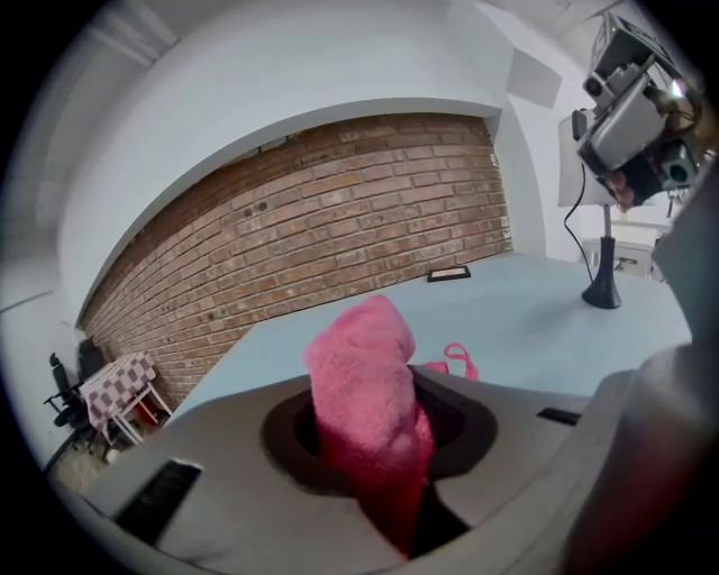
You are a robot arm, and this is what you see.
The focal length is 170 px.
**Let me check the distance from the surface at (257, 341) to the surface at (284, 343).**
12.5 cm.

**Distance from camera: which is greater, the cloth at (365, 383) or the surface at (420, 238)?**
The surface at (420, 238).

